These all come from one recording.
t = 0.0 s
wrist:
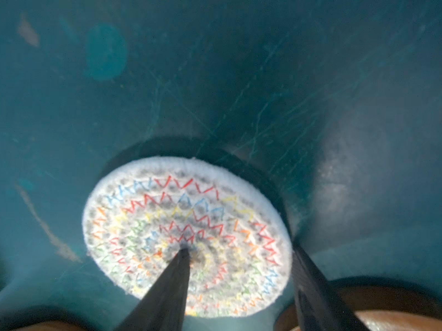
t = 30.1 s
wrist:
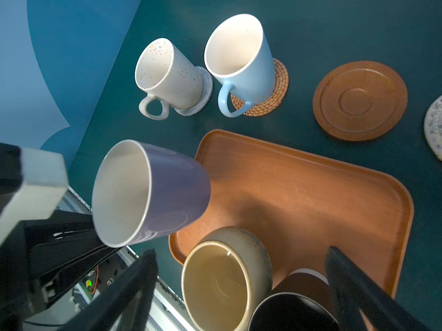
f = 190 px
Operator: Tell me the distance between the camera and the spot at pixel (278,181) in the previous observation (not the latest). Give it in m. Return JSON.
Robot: {"estimate_m": 0.078}
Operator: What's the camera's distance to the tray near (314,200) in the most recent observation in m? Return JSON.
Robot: {"estimate_m": 0.247}
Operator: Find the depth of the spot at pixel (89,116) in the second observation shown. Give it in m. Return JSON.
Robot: {"estimate_m": 0.595}
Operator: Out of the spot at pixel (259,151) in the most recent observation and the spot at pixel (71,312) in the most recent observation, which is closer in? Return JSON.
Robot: {"estimate": "spot at pixel (259,151) in the most recent observation"}
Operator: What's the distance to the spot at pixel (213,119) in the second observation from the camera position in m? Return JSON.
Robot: {"estimate_m": 0.360}
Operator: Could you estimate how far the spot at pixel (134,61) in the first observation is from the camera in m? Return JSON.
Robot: {"estimate_m": 0.067}
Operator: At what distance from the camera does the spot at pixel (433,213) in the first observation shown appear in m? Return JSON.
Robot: {"estimate_m": 0.071}
